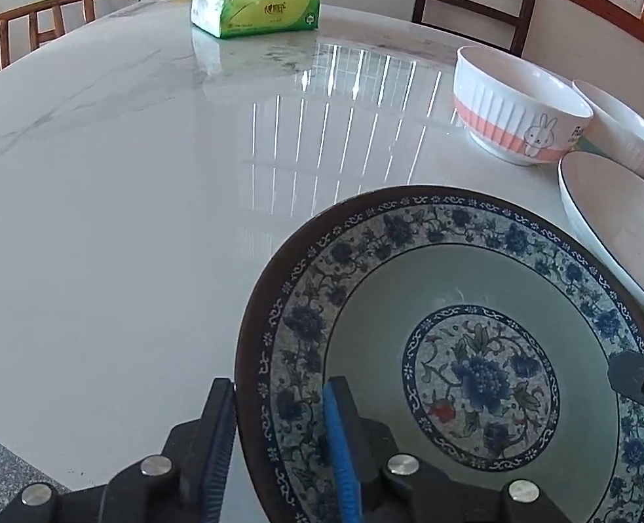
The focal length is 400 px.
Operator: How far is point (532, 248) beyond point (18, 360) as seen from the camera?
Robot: 6.2 cm.
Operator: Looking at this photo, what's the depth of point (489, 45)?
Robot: 99.7 cm.
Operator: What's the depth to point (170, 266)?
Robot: 16.9 cm.
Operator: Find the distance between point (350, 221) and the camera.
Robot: 17.3 cm.
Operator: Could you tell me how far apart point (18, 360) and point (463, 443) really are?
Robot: 17.5 cm.
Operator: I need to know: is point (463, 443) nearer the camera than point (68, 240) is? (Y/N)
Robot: Y.
